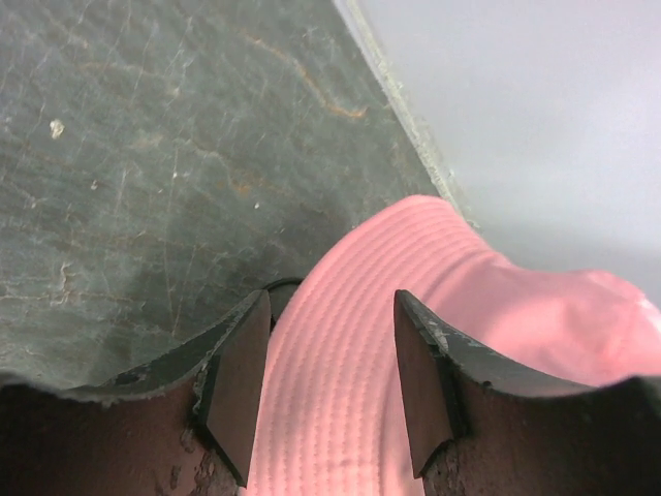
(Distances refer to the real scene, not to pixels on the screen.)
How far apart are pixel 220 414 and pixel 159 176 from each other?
21.8 cm

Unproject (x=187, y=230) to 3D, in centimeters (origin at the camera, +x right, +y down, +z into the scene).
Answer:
(-10.3, -1.1, 27.7)

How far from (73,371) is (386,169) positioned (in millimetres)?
386

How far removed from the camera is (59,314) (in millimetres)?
212

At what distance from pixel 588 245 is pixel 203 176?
1.961 feet

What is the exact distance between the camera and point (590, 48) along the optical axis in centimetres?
40.7

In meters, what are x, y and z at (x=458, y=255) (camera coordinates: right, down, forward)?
(0.068, 0.005, 0.224)

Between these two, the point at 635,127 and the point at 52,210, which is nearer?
the point at 52,210

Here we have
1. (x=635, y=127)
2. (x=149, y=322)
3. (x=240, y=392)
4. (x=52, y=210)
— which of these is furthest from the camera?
(x=635, y=127)

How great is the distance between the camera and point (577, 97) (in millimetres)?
448

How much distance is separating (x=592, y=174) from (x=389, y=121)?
0.273 meters

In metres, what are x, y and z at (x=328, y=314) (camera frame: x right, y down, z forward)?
(-0.004, 0.034, 0.207)

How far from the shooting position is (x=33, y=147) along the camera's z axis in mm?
210

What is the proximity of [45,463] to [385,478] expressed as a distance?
161mm

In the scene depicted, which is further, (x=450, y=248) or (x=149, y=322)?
(x=149, y=322)

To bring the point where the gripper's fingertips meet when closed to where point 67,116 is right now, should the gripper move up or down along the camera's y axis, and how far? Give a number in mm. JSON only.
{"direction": "up", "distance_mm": 93}

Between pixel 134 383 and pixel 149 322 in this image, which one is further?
pixel 149 322

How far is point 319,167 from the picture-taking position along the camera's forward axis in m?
0.395

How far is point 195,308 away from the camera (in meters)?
0.276

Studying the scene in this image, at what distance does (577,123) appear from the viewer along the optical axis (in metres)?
0.472

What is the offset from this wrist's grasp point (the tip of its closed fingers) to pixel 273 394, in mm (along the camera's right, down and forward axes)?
(-28, 50, 40)

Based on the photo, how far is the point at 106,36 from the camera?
0.801 feet

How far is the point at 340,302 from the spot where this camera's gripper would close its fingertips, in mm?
61

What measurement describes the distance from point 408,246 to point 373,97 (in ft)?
1.043

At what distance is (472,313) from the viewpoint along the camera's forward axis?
192mm

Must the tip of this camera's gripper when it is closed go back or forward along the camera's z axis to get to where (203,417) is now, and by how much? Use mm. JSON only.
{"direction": "back", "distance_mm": 75}

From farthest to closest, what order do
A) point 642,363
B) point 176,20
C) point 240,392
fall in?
point 176,20 → point 642,363 → point 240,392
